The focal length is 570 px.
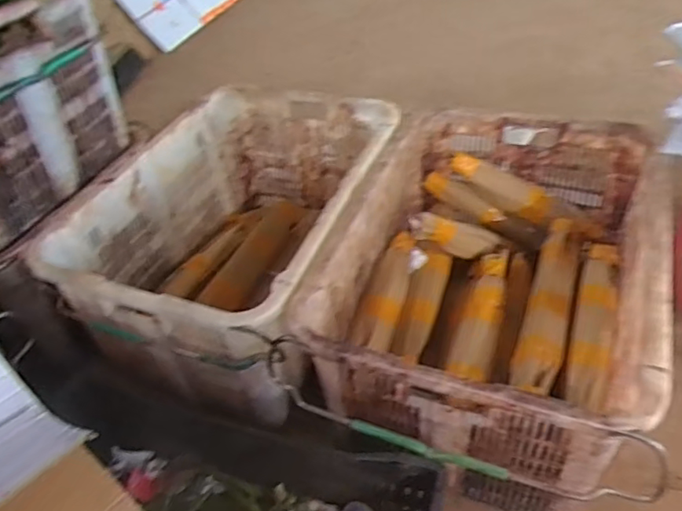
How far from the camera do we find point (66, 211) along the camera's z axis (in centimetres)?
95.6

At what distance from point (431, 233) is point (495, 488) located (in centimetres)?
42.9

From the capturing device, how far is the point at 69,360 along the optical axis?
1.153 metres

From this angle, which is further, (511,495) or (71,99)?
(71,99)

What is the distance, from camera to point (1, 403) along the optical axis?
2.351ft

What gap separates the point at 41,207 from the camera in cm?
93.6

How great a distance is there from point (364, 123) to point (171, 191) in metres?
0.442

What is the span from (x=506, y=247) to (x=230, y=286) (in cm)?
55.5

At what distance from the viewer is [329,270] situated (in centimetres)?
87.2

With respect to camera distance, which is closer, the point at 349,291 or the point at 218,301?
the point at 349,291

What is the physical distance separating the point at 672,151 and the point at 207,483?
87.4 cm

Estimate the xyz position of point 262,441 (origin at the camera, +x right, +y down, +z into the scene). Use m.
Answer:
(-0.131, 0.310, 0.935)

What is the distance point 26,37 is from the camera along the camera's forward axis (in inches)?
33.47

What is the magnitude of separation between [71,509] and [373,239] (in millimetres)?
629

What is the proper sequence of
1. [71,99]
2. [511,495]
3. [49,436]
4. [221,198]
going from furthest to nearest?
1. [221,198]
2. [71,99]
3. [511,495]
4. [49,436]

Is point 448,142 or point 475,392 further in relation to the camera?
point 448,142

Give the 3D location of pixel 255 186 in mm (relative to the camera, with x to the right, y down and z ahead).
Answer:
(-219, -177, 1440)

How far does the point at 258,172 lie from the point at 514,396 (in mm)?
927

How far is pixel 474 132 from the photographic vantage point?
1157 mm

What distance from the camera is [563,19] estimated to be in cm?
252.6

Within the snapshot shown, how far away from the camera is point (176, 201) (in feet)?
3.897

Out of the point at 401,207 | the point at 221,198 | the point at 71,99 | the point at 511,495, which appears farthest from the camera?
the point at 221,198

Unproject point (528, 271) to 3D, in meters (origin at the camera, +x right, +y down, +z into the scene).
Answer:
(0.363, 0.031, 1.110)
